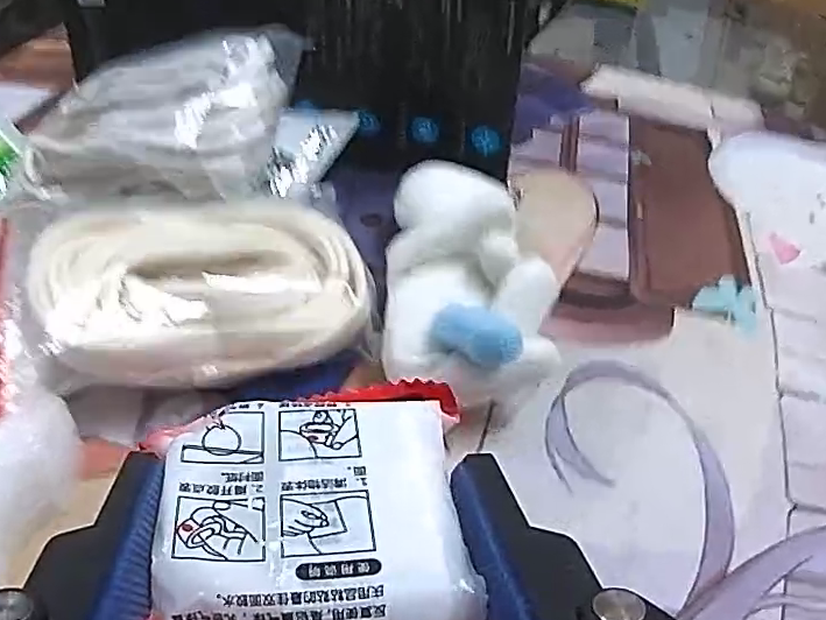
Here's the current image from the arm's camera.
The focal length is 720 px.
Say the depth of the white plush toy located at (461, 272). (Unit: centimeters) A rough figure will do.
17 centimeters.
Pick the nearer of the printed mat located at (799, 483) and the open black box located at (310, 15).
The printed mat is in front.
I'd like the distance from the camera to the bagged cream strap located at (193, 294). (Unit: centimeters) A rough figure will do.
Approximately 17 centimeters.
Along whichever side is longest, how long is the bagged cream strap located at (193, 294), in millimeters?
Best guess, 84 millimeters.
